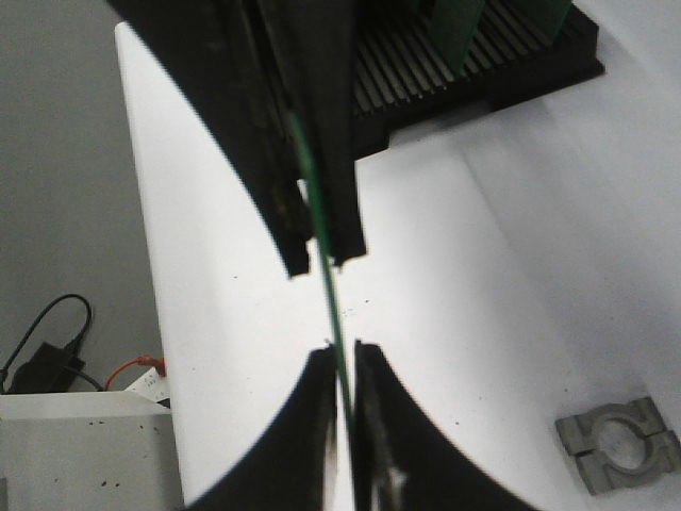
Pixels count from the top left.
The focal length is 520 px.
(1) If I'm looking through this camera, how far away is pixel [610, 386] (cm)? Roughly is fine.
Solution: 30 centimeters.
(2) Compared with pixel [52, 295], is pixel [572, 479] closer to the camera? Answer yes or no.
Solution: Yes.
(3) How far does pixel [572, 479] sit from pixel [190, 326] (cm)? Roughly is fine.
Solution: 25 centimeters.
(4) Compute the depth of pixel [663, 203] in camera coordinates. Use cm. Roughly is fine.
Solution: 35 centimeters.
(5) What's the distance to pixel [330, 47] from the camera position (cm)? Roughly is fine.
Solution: 9 centimeters.
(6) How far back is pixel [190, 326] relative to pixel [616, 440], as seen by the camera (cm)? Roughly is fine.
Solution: 7 centimeters.
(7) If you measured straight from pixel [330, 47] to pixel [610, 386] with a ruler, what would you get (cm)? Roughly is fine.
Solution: 28 centimeters.
